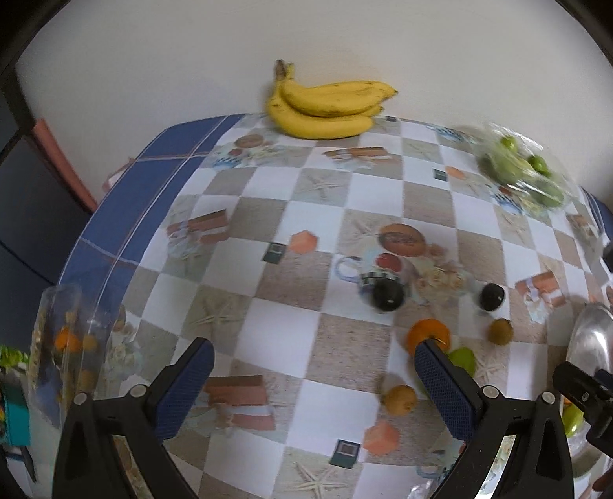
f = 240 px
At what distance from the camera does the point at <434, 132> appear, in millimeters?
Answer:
About 352 mm from the camera.
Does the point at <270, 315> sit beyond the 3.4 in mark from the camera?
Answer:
Yes.
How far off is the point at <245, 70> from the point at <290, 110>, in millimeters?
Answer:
Estimated: 169 mm.
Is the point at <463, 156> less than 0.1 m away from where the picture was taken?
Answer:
No.
